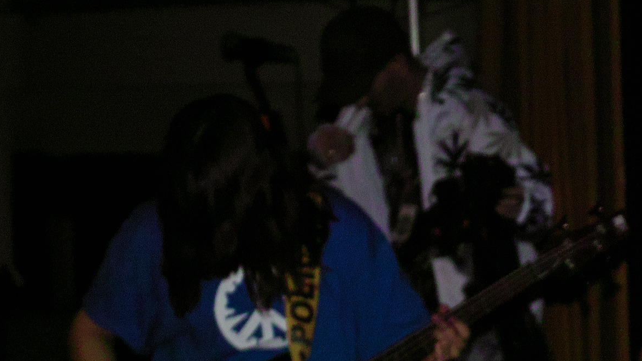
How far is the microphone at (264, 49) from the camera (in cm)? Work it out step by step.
Edge pixels: (220, 44), (299, 60)
Real span across the line of sight: about 14.1 cm
Span in pixels = sqrt((299 - 220)^2 + (60 - 44)^2) = 81 px
Focal length: about 3410 px
Depth = focal length * real span / span in pixels = 3410 * 14.1 / 81 = 593.6 cm
